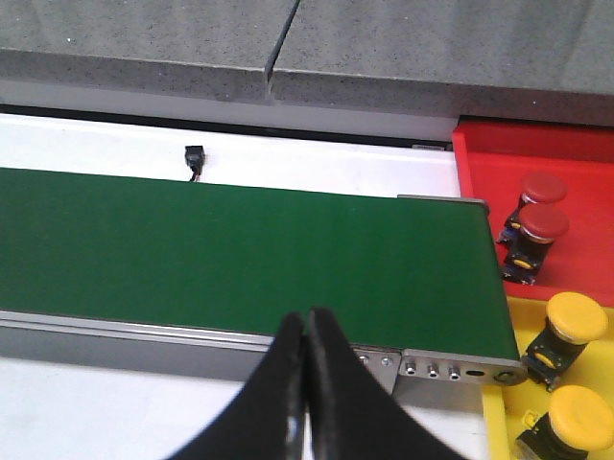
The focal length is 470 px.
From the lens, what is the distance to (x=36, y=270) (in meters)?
0.359

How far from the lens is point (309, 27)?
23.76 inches

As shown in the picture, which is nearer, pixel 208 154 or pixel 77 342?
pixel 77 342

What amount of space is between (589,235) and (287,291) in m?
0.321

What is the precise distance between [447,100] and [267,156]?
215 millimetres

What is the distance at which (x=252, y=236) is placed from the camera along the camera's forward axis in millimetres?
383

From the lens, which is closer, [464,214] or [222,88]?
[464,214]

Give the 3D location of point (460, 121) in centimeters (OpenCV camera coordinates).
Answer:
(18.0, -11.3, 54.6)

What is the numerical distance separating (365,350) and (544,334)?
0.447 ft

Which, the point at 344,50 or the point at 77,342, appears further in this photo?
the point at 344,50

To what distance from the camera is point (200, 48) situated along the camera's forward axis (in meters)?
0.559

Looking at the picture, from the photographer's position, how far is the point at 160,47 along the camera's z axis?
561 millimetres

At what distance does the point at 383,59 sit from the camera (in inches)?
21.32

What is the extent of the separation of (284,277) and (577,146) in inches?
15.64

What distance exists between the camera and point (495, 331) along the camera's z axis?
12.67 inches

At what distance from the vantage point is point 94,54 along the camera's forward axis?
55.0cm

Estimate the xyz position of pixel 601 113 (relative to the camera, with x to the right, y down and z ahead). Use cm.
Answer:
(31.5, -11.2, 50.5)
